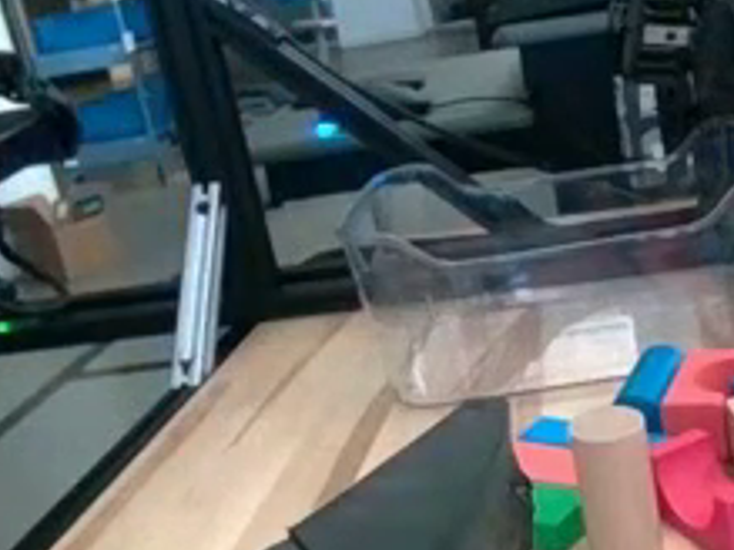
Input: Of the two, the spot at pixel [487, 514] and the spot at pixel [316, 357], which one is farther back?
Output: spot at pixel [316, 357]
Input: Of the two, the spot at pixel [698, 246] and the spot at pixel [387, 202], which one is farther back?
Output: spot at pixel [387, 202]
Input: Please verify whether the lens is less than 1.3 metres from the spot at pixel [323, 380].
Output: Yep.
